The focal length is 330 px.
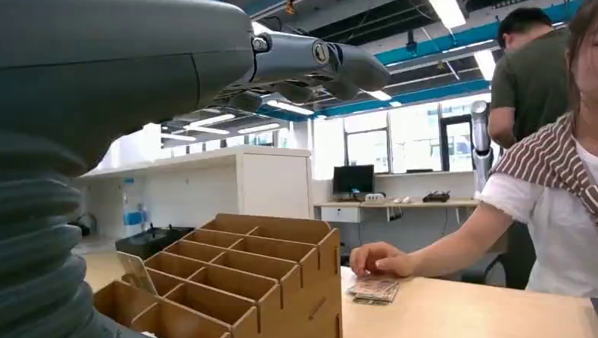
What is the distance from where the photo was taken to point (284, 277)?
250 mm

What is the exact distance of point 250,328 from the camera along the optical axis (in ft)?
0.727

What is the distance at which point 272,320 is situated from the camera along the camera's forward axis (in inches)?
9.32

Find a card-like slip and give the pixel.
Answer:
(136, 272)

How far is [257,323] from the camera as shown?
22.8cm

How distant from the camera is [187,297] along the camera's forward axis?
0.285 m

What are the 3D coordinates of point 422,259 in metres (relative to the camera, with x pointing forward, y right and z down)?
(0.562, 0.217, 0.160)

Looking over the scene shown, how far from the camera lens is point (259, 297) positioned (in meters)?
0.259

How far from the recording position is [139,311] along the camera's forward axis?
0.299 m

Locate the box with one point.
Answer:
(235, 286)

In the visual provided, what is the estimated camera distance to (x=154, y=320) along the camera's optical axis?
10.45 inches
